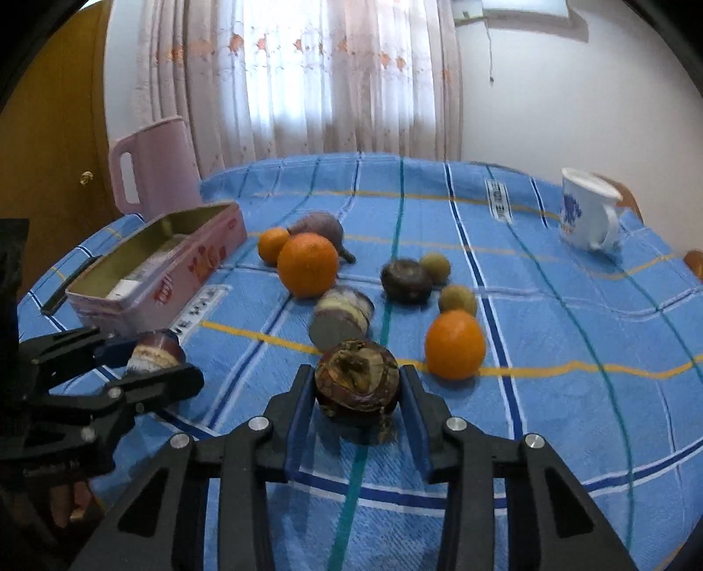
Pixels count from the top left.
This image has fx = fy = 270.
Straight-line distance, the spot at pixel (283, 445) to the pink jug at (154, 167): 55 centimetres.
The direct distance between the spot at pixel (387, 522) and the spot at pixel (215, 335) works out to 16 centimetres.
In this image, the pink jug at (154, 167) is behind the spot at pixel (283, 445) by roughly 29 centimetres.
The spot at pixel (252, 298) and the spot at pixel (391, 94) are 181 centimetres apart.
